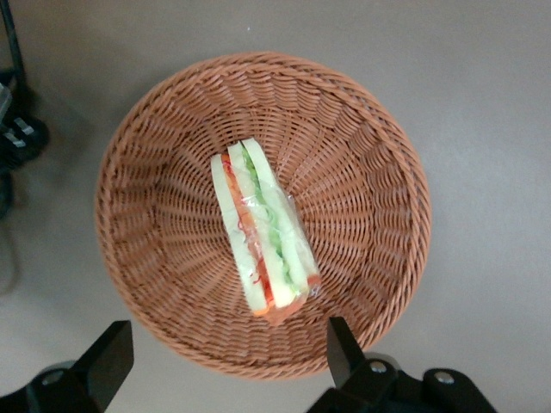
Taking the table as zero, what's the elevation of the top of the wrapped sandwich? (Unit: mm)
135 mm
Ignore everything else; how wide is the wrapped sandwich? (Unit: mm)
54 mm
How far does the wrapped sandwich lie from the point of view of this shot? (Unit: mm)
222 mm
